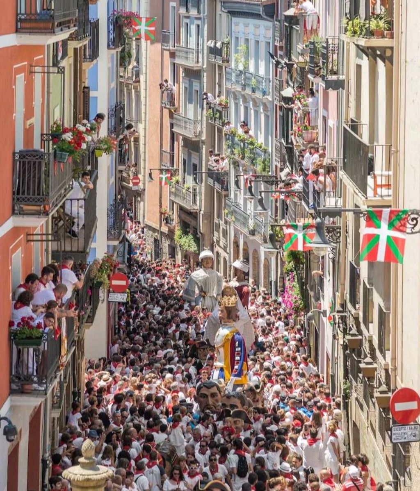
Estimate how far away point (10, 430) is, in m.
21.55
